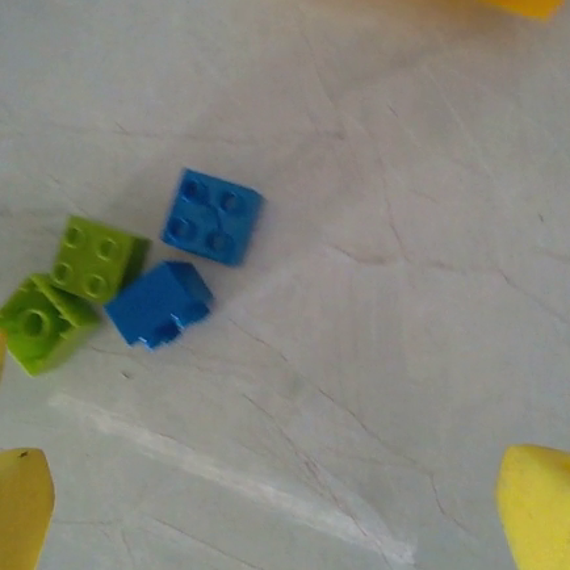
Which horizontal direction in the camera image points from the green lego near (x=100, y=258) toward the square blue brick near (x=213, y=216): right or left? right
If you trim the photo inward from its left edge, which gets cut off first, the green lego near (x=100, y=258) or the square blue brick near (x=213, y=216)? the green lego
